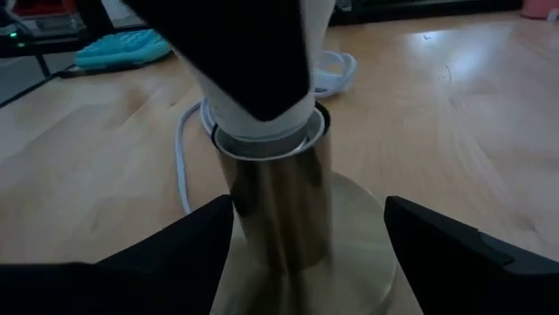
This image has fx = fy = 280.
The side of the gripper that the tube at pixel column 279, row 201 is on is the left.
